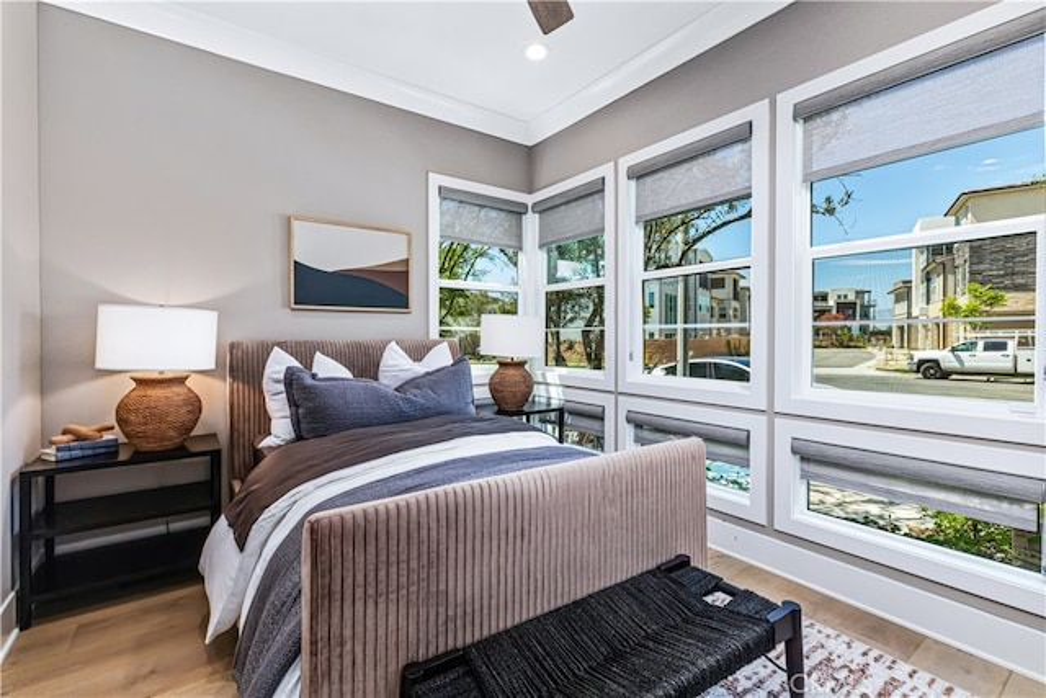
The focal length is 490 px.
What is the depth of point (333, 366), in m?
2.750
